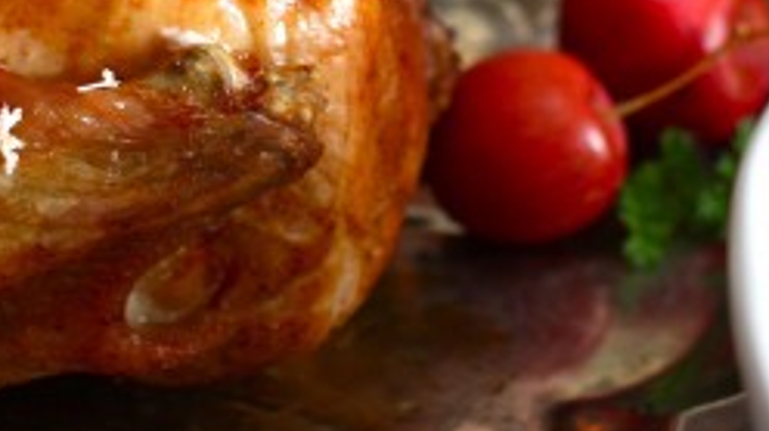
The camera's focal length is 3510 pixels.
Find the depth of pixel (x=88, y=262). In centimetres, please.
Somewhere near 56.4 cm.
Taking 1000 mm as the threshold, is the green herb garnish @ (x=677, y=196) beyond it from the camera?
no
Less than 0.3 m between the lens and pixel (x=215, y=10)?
no
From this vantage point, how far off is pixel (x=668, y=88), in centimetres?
The depth is 63.9 cm.
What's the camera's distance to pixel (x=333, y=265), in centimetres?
Its depth is about 57.8 cm.
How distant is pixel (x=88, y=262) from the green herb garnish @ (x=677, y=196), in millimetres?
Just about 122 mm.
